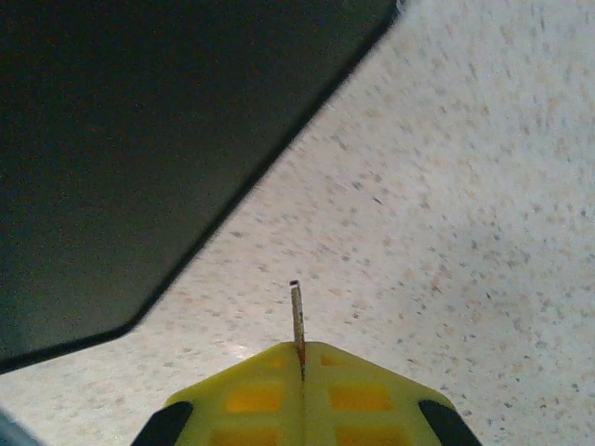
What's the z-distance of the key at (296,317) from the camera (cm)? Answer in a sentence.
The camera sees the key at (296,317) at a depth of 9.4 centimetres.
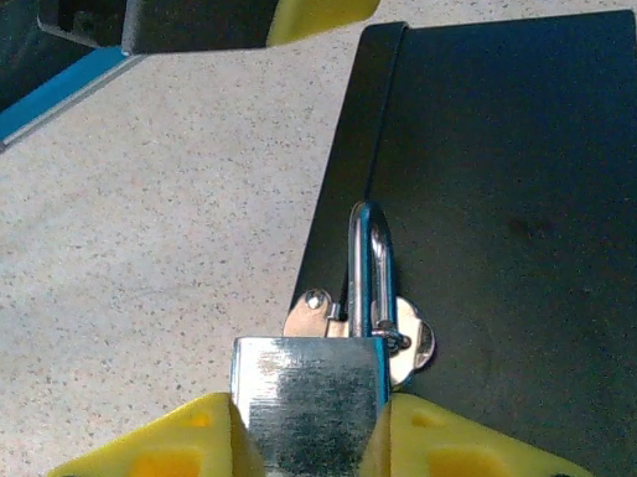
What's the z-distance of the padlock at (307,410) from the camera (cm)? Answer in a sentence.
The camera sees the padlock at (307,410) at a depth of 8.5 centimetres.
